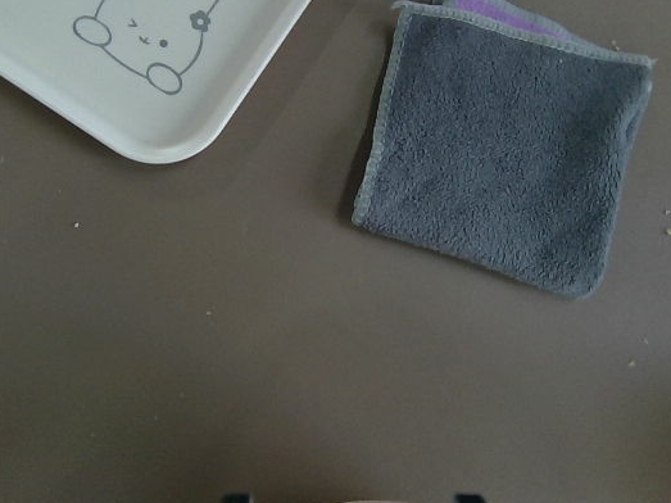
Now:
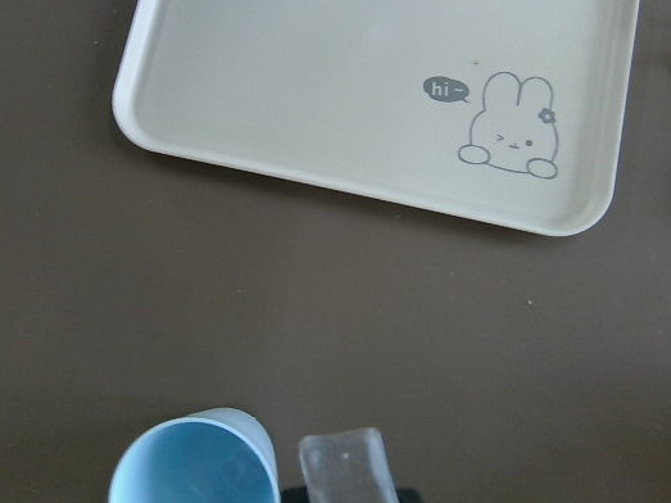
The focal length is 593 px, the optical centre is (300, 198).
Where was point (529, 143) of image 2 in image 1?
[163, 43]
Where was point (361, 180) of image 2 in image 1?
out of view
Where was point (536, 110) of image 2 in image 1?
[191, 10]
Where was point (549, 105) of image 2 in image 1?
[208, 10]
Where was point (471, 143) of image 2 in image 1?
[96, 16]
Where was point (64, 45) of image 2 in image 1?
out of view
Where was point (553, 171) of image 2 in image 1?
[176, 86]
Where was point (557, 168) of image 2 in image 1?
[182, 85]
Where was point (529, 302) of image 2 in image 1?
[76, 226]
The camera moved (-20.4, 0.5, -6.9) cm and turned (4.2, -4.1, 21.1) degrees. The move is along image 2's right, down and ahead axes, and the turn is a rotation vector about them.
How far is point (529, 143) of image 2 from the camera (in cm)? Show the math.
Match in image 1: (163, 43)
Lens distortion: small
Without the rotation = (163, 43) rotated by (-4.2, 4.1, -21.1) degrees = (170, 140)
Disparity in x = 170 − 529 = -359 px
Pixels from centre = 170 − 300 = -130 px
Depth = (focal length × move right − pixels from centre × move ahead) / disparity = (593 × (-20.4) − (-130) × (-6.9)) / (-359) = (-12097.2 − 897) / (-359) = -12994.2 / (-359) = 36.2 cm
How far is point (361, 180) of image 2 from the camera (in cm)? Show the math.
Match in image 1: out of view, so can't triangulate
Depth ≈ 36.6 cm
